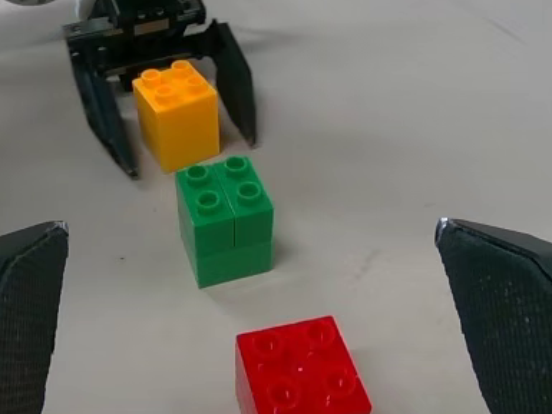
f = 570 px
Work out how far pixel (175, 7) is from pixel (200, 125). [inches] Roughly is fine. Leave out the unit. 3
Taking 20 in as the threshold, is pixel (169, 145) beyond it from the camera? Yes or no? no
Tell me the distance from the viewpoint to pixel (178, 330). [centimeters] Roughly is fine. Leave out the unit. 21
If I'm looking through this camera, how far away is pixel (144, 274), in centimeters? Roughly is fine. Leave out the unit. 23
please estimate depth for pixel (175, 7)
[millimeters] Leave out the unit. 279
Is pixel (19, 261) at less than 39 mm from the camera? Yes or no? no
